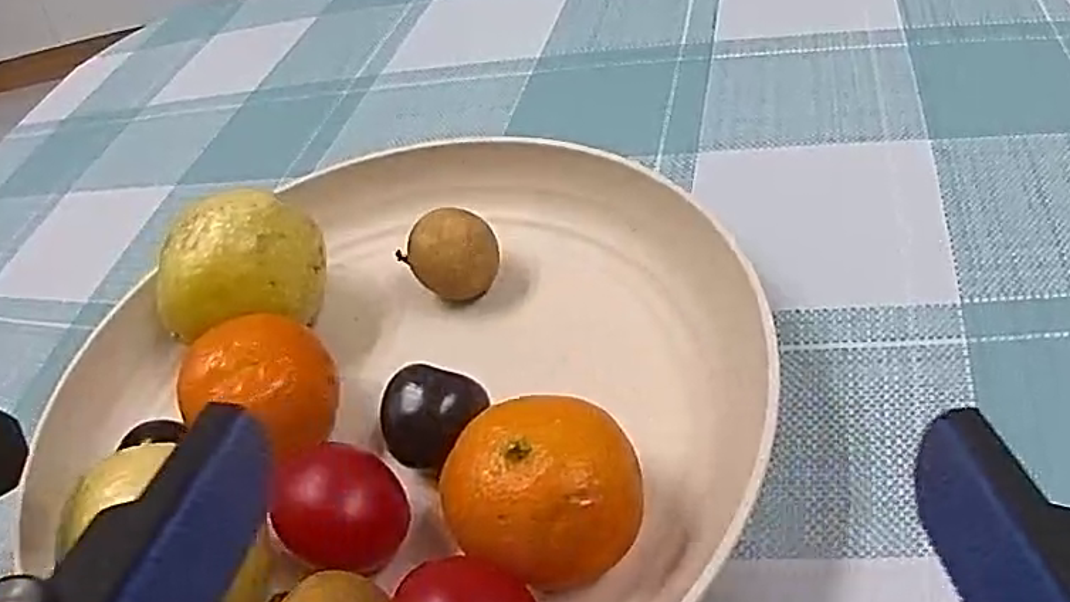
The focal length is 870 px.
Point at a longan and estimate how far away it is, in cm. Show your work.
Pixel: (456, 256)
Endpoints: (419, 217), (490, 289)
Apparent size = sqrt((490 - 419)**2 + (289 - 217)**2) = 101 px
Physical size ~ 2.8 cm
Depth = focal length * physical size / apparent size = 870 * 2.8 / 101 = 24.1 cm
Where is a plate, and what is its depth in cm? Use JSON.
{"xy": [626, 287], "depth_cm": 23.7}
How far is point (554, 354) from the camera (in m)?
0.225
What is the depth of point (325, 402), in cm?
20.6
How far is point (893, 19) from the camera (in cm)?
33.9
